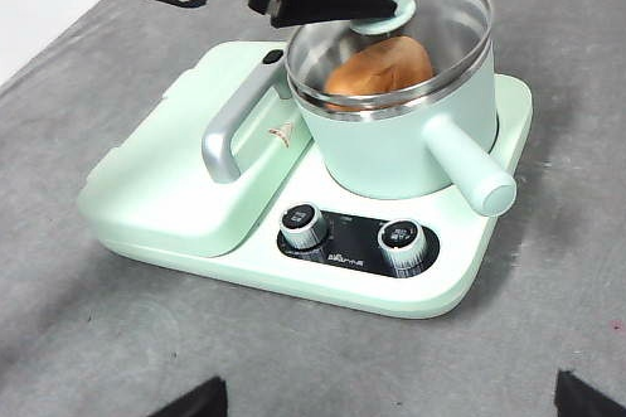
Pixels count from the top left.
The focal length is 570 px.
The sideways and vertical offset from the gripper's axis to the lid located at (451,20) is 4.8 centimetres to the right and 8.4 centimetres up.
